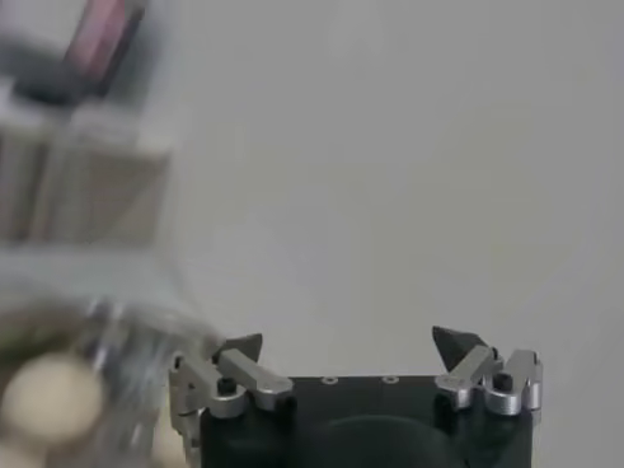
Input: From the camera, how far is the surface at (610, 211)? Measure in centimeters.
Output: The surface at (610, 211) lies at roughly 38.9 centimeters from the camera.
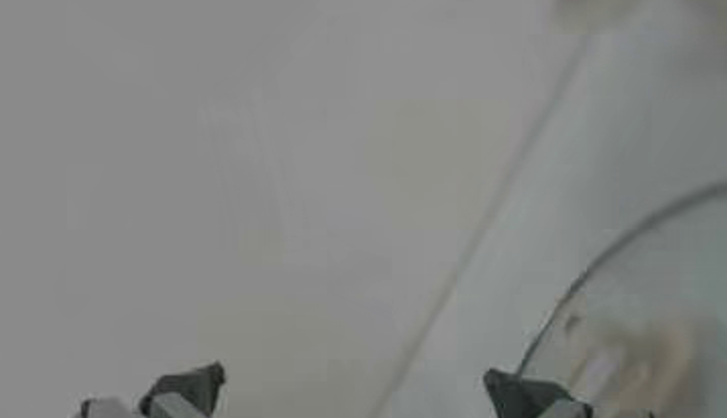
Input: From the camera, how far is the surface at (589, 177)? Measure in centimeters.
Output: The surface at (589, 177) lies at roughly 50.7 centimeters from the camera.
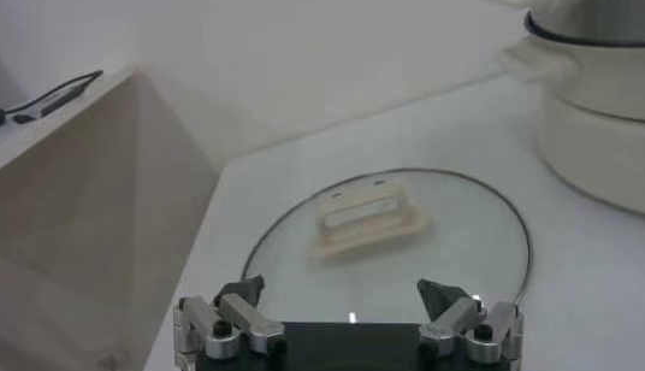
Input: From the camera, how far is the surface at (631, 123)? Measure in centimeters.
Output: The surface at (631, 123) lies at roughly 28.7 centimeters from the camera.
